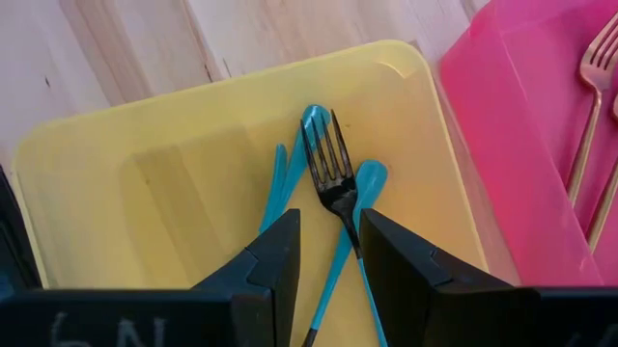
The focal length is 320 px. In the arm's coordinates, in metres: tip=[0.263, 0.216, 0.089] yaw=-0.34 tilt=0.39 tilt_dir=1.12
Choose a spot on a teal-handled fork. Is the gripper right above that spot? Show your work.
Teal-handled fork: pixel (328, 173)
Where the gripper would land: (318, 204)
Offset right in the picture: about 0.007 m
Offset up in the picture: about 0.020 m
Picture right, in the arm's axes = (cos(yaw), sin(yaw)) = (cos(-0.34), sin(-0.34)) = (0.943, -0.333)
Picture up, in the arm's axes = (-sin(yaw), cos(yaw)) = (0.333, 0.943)
Move = offset right * picture right + offset up * picture up = 0.007 * (0.943, -0.333) + 0.020 * (0.333, 0.943) = (0.013, 0.017) m
New position = tip + move = (0.263, 0.216) + (0.013, 0.017) = (0.276, 0.233) m
Distance to move = sqrt(0.013^2 + 0.017^2) = 0.021 m
Lined up (within 0.02 m)? 0.021 >= 0.02, so no
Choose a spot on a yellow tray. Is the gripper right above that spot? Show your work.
Yellow tray: pixel (116, 193)
Where the gripper would land: (318, 204)
Offset right in the picture: about -0.125 m
Offset up in the picture: about 0.009 m
Picture right, in the arm's axes = (cos(yaw), sin(yaw)) = (cos(-0.34), sin(-0.34)) = (0.943, -0.333)
Picture up, in the arm's axes = (-sin(yaw), cos(yaw)) = (0.333, 0.943)
Move = offset right * picture right + offset up * picture up = -0.125 * (0.943, -0.333) + 0.009 * (0.333, 0.943) = (-0.115, 0.050) m
New position = tip + move = (0.263, 0.216) + (-0.115, 0.050) = (0.148, 0.266) m
Distance to move = sqrt((-0.115)^2 + 0.050^2) = 0.125 m
Lined up (within 0.02 m)? 0.125 >= 0.02, so no
